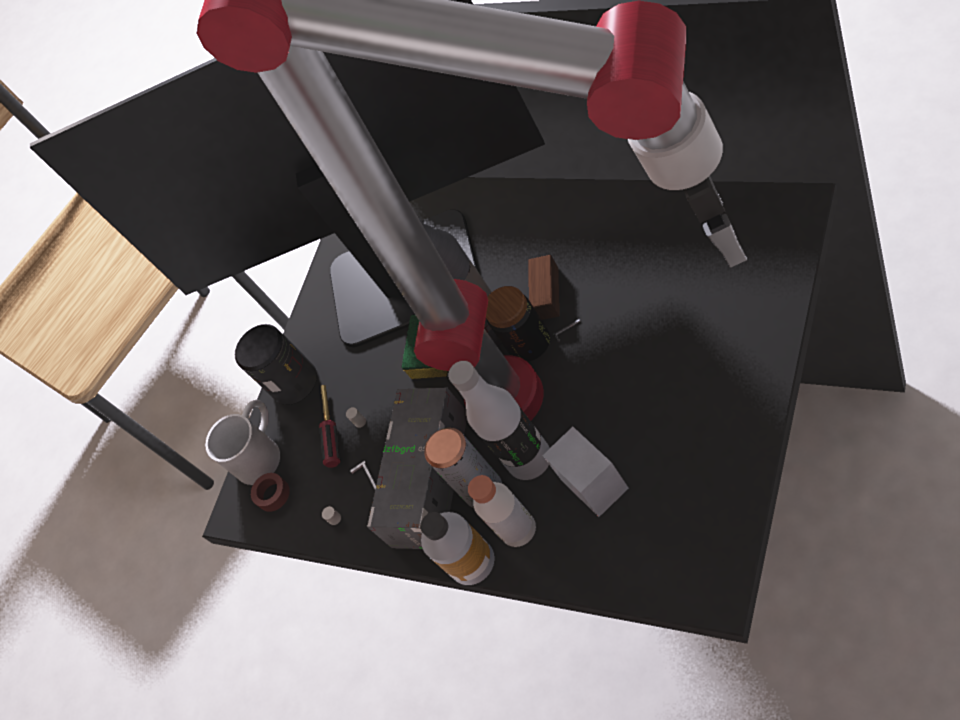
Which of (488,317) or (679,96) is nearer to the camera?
(679,96)

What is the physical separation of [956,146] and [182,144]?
163.3 cm

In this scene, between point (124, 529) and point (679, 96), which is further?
point (124, 529)

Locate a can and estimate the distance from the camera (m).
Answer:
(457, 461), 1.451 m

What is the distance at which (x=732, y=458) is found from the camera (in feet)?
4.814

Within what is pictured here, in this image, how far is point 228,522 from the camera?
1.695 meters

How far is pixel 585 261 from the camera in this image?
168.8 centimetres

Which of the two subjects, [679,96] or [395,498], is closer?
[679,96]

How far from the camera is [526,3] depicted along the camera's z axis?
1628 millimetres

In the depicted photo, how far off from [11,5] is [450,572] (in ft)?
10.664

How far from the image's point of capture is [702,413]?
1511mm

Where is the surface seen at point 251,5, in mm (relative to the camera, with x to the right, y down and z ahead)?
(-181, -281, 979)

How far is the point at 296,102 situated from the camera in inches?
42.96

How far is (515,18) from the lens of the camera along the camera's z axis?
1.007m

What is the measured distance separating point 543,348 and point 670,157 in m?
0.585

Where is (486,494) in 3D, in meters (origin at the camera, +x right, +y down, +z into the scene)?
(0.007, 0.154, 1.415)

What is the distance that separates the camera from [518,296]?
1.568 metres

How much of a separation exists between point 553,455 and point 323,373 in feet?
1.429
